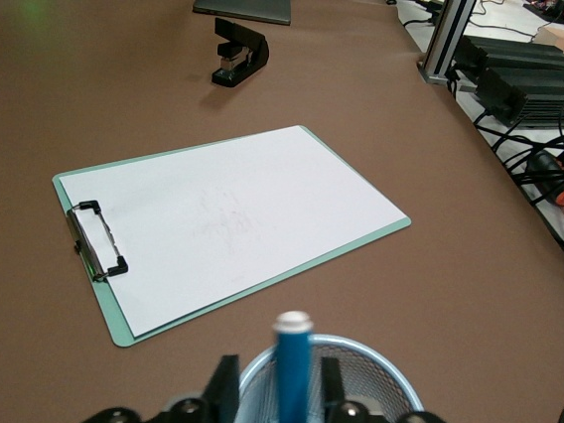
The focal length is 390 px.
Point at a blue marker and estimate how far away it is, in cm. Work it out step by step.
Pixel: (293, 398)
Opposite edges: (277, 393), (308, 393)
Size in the image = 308 − 277 = 31 px
True size ≈ 1.2 cm
Distance = focal length × true size / size in the image = 390 × 1.2 / 31 = 15.1 cm
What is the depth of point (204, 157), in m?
0.446
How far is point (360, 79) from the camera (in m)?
0.692
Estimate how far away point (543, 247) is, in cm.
43.1
